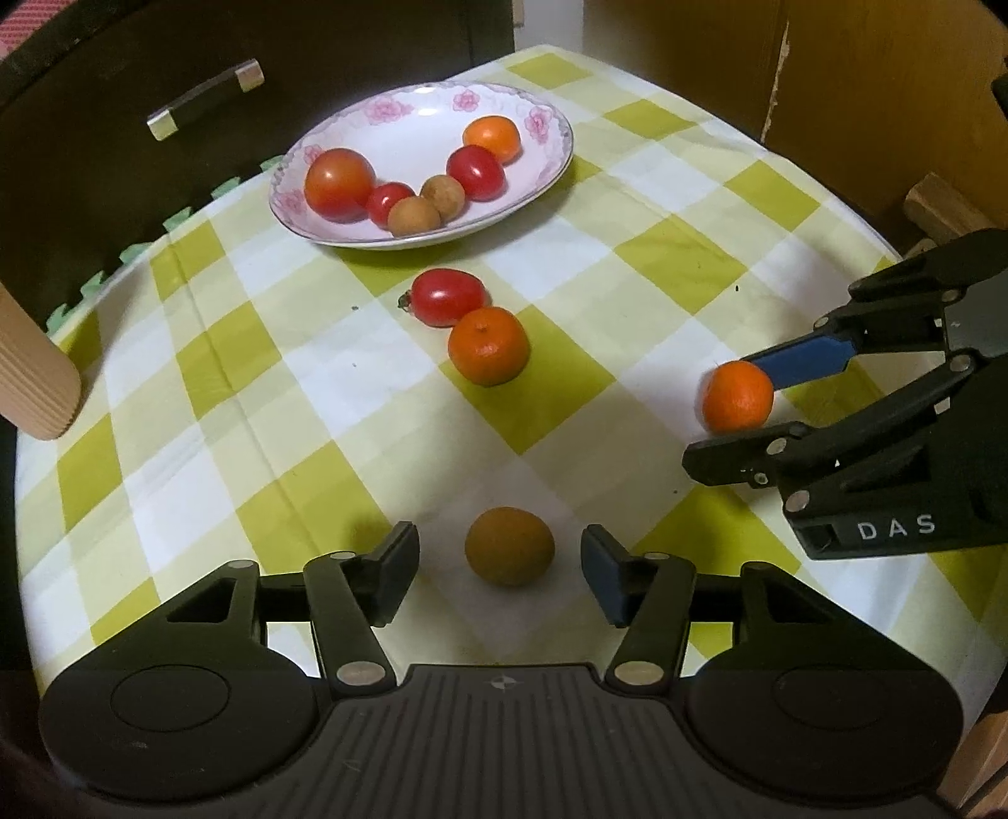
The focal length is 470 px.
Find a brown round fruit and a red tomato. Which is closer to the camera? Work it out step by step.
Brown round fruit: pixel (509, 546), depth ≈ 14.5 cm
Red tomato: pixel (448, 297), depth ≈ 20.2 cm
Compare the depths: 14.5 < 20.2
Answer: brown round fruit
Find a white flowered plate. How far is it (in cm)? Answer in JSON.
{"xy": [410, 107], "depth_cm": 28.1}
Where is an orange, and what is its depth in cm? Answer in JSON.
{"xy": [489, 344], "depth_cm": 18.6}
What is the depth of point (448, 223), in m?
0.239
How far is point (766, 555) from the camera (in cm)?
16.2
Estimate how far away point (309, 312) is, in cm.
22.7
